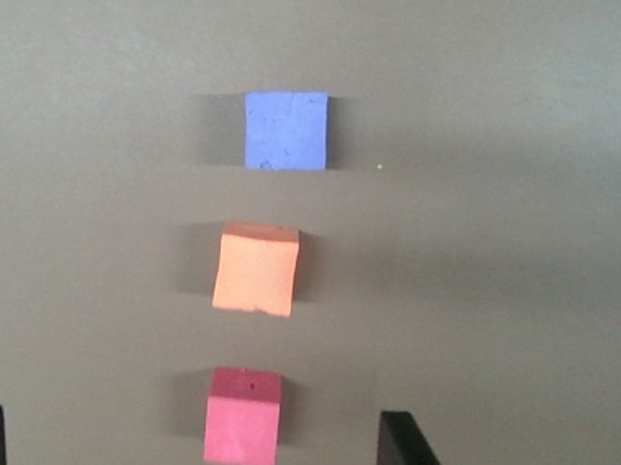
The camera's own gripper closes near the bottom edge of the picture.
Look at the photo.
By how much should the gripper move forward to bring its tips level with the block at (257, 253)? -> Approximately 33.9 cm.
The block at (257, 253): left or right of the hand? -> Right.
